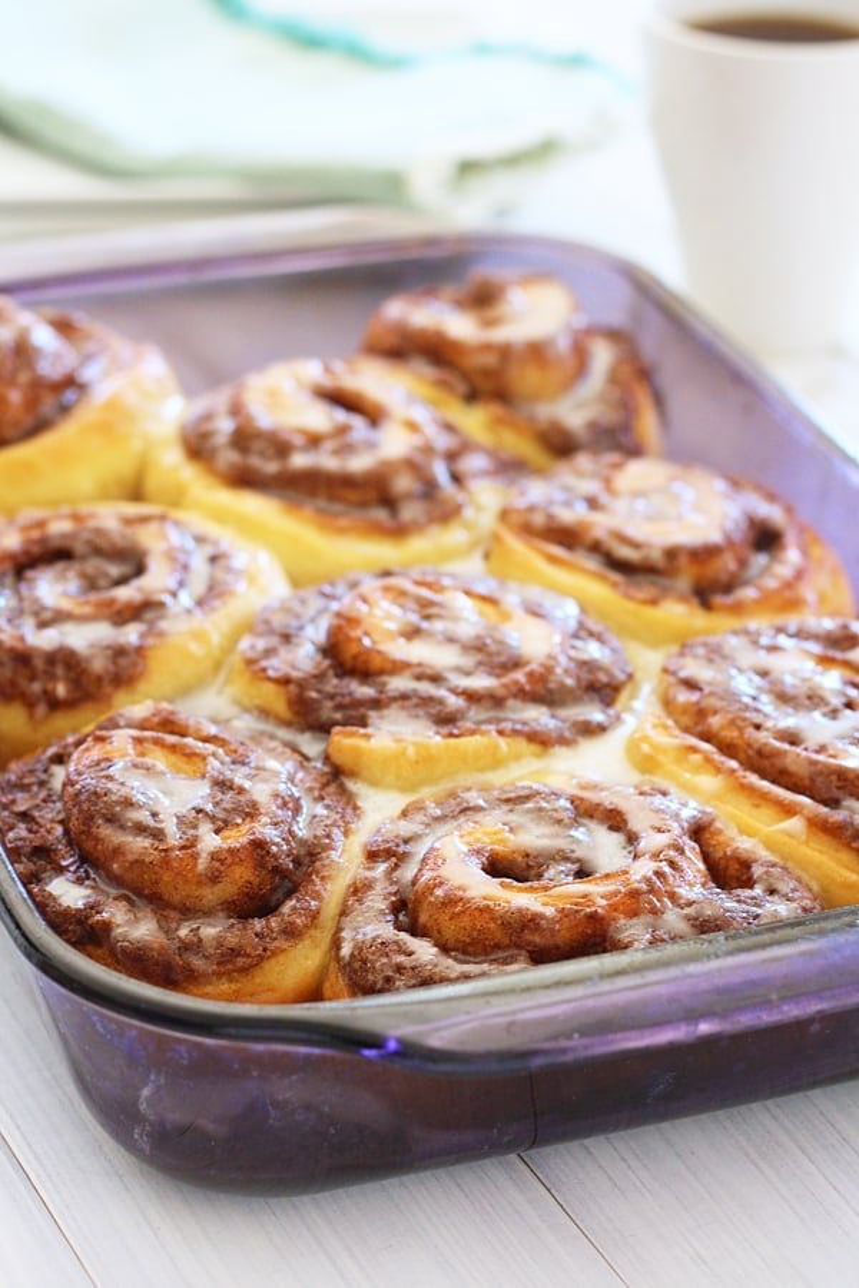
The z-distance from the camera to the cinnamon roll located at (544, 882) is 47.9 cm.
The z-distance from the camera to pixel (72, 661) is 54.4 cm.
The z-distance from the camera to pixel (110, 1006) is 43.3 cm.
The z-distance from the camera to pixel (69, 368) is 63.7 cm.
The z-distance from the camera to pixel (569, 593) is 58.0 cm.
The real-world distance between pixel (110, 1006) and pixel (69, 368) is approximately 24.1 cm.
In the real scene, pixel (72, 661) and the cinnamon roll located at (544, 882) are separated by 11.9 cm, point to point.
